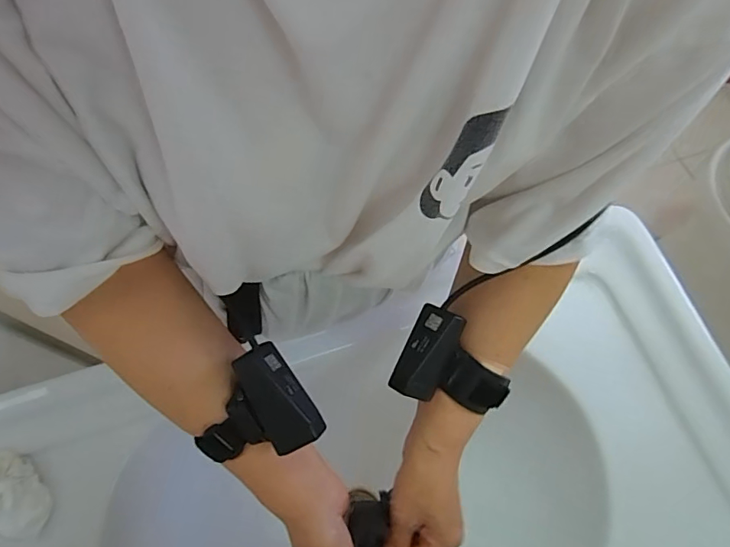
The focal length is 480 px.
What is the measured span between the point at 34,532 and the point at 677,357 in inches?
26.22

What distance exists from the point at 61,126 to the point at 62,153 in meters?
0.01

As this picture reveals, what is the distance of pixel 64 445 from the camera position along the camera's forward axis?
43.2cm

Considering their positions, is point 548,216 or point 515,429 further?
point 515,429

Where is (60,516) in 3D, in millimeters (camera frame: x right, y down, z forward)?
(-289, 230, 408)

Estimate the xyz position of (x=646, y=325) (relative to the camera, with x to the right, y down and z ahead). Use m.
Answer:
(0.299, 0.058, 0.552)

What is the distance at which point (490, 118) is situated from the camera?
0.682 feet

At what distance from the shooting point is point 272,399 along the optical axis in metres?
0.29

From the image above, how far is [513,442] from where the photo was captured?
53.9cm

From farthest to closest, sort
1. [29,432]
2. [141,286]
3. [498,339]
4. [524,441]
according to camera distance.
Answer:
[524,441], [29,432], [498,339], [141,286]

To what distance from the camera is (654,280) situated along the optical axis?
0.56 meters

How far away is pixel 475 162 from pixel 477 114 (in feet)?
0.07

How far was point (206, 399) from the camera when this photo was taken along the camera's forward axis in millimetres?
293

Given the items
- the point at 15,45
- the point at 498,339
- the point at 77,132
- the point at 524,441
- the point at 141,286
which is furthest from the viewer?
the point at 524,441

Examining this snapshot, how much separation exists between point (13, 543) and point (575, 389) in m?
0.59

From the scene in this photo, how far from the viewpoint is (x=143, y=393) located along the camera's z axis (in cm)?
28.7

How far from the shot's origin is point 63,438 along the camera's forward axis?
17.09 inches

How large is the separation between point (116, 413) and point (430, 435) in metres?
0.32

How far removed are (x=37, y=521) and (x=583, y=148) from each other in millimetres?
527

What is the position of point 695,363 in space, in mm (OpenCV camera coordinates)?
(339, 96, 535)

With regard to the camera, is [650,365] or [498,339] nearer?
[498,339]

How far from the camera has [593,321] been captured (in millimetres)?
562

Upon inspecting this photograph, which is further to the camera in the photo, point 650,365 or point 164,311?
point 650,365
